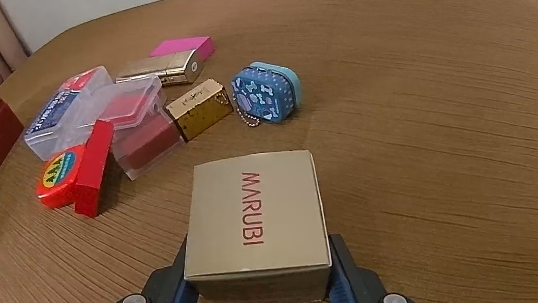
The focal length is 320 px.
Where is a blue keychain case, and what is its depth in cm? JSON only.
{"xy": [265, 91], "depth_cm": 18.4}
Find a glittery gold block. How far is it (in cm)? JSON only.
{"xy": [199, 109], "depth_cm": 20.4}
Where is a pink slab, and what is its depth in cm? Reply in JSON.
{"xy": [184, 44], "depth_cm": 28.7}
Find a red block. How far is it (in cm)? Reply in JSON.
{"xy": [92, 168], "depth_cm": 17.9}
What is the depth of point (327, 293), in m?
0.104
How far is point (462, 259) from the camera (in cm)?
11.5
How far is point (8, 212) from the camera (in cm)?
21.4
